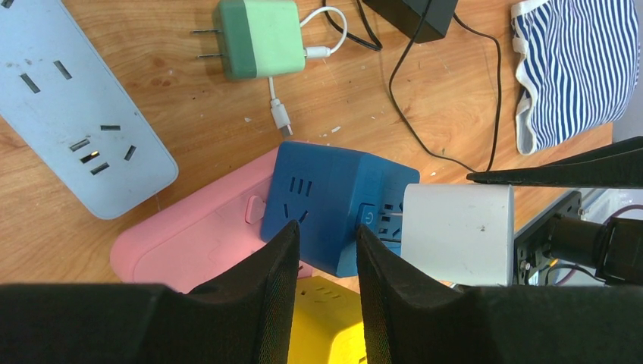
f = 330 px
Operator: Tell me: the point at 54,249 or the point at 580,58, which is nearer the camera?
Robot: point at 54,249
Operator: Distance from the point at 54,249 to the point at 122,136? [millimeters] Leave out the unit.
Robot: 73
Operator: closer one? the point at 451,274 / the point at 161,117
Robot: point at 451,274
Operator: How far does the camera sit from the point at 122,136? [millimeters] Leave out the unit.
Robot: 152
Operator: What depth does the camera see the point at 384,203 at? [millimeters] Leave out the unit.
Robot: 159
